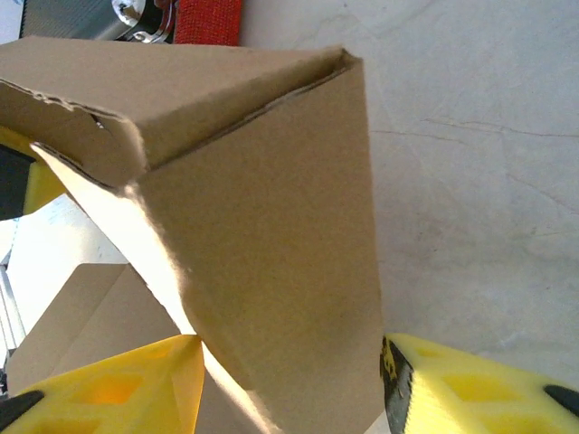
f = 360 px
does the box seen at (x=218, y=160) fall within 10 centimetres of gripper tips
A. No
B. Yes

B

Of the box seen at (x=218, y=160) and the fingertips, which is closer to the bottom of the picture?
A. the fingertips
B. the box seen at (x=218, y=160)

A

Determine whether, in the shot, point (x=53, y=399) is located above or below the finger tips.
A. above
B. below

B

